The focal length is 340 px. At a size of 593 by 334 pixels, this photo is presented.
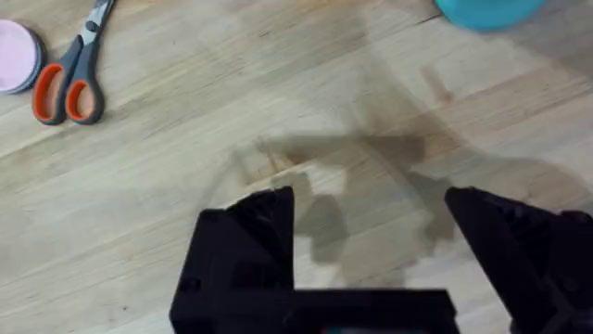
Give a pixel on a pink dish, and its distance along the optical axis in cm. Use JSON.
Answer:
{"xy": [17, 56], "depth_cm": 37.7}

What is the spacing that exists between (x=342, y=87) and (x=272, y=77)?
3.00 inches

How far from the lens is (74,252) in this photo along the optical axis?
0.38 m

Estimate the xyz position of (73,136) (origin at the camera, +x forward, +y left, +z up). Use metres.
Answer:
(0.384, 0.251, 0.038)

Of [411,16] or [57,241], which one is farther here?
[57,241]

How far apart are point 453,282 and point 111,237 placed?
37.3cm

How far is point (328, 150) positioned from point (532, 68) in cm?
22.5

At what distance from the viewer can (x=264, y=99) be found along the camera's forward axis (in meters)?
0.37

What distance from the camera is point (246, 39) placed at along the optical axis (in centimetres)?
37.1

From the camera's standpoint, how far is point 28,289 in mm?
384

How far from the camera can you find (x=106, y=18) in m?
0.38

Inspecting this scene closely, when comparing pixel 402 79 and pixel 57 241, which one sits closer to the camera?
pixel 402 79

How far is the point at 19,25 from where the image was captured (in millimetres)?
373

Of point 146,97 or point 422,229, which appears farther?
point 146,97

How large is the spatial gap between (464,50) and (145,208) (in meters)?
0.38

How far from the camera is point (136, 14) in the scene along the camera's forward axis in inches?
15.02

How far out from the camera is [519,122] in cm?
34.7

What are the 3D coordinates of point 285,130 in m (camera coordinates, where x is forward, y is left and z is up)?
(0.366, 0.009, 0.043)
